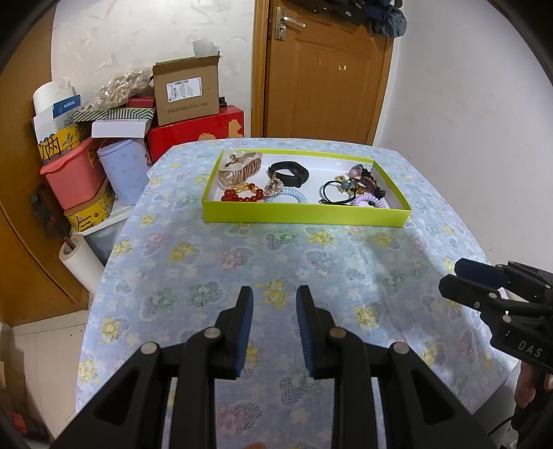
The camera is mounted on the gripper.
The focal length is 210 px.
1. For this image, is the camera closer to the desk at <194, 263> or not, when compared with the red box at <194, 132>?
yes
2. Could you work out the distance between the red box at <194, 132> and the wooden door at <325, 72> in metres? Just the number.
0.743
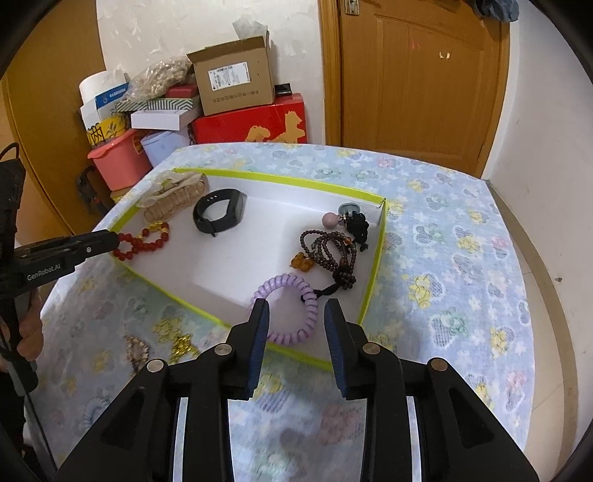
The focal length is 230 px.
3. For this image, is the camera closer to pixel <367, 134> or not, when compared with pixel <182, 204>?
no
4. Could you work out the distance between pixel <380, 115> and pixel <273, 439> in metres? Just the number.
0.998
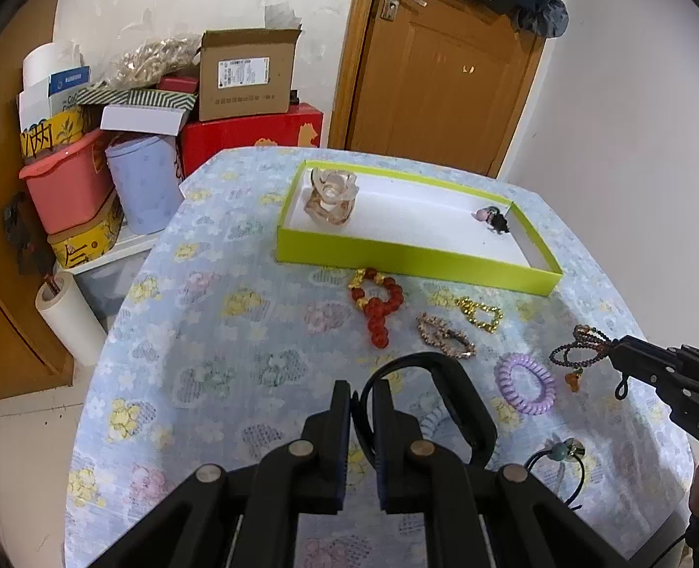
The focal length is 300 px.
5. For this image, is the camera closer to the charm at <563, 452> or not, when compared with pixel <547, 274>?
yes
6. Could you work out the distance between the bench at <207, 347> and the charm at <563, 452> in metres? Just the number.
0.252
